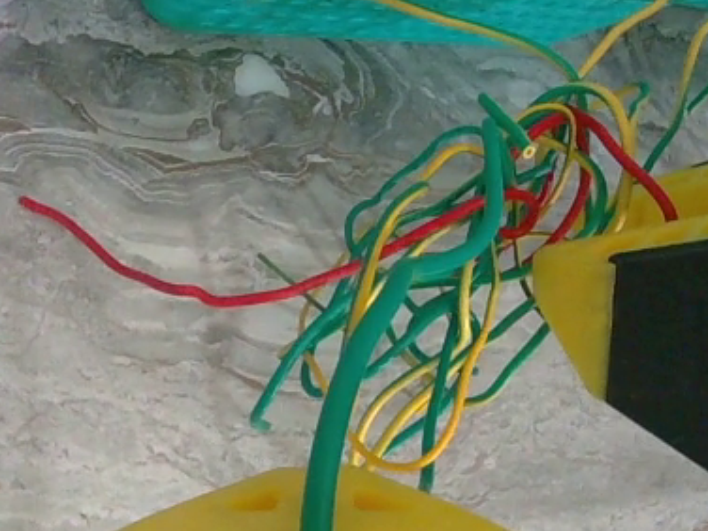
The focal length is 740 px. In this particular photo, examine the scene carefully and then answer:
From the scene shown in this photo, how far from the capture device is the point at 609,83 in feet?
1.22

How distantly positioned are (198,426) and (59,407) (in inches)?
1.66

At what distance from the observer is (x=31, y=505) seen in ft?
0.65

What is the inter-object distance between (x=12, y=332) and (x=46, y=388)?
0.062ft

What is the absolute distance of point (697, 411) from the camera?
0.536ft

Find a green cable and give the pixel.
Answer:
(334, 418)

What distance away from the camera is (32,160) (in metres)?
0.22

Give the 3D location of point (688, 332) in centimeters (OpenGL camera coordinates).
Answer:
(6.9, -1.4, -15.9)

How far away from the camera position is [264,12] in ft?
0.79

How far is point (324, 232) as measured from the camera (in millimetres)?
268

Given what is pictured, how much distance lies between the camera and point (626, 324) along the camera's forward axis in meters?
0.17

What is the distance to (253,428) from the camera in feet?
0.78

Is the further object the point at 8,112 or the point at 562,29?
the point at 562,29

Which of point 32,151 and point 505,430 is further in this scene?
point 505,430

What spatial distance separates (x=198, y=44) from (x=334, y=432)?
21.8 centimetres

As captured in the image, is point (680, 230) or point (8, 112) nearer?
point (680, 230)

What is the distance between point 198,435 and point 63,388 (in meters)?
0.04

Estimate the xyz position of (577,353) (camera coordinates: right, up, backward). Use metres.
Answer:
(0.052, -0.020, -0.179)
